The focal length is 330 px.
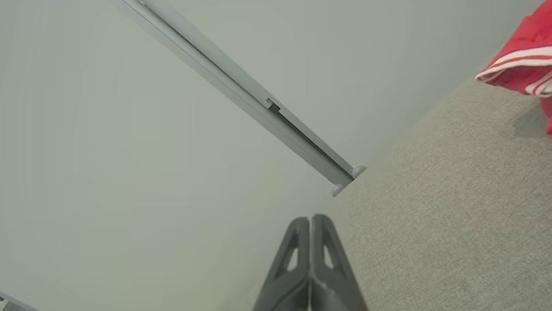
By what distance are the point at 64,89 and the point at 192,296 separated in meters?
0.666

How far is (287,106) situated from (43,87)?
544 mm

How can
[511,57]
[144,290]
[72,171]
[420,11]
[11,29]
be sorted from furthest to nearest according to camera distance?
[144,290] > [72,171] > [11,29] > [420,11] > [511,57]

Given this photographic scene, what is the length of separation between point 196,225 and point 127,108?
13.50 inches

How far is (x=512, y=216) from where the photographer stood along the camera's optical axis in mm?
215

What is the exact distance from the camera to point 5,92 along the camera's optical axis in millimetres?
812

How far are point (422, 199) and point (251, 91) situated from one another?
21.02 inches

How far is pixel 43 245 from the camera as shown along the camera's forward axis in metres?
0.989

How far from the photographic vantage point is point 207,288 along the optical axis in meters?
1.019

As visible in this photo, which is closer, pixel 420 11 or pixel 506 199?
pixel 506 199

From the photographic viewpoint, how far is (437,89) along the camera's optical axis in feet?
2.381

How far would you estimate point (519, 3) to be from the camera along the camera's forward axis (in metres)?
0.646

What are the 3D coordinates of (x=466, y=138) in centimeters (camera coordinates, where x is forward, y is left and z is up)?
(31.9, -18.7, 1.7)

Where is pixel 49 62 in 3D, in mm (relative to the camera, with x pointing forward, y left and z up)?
(777, 487, 197)

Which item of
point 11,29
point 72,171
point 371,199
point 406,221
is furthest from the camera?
point 72,171

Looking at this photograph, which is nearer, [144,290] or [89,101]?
[89,101]

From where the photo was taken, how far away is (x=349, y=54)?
71.6 centimetres

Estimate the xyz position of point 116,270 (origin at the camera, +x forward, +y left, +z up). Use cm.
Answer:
(101.1, 48.3, -34.7)

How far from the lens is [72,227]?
0.956m

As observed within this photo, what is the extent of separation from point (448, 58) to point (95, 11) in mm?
728

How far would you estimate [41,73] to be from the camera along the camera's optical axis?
78.8 centimetres

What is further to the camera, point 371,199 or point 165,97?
point 165,97

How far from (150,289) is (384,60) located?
36.65 inches
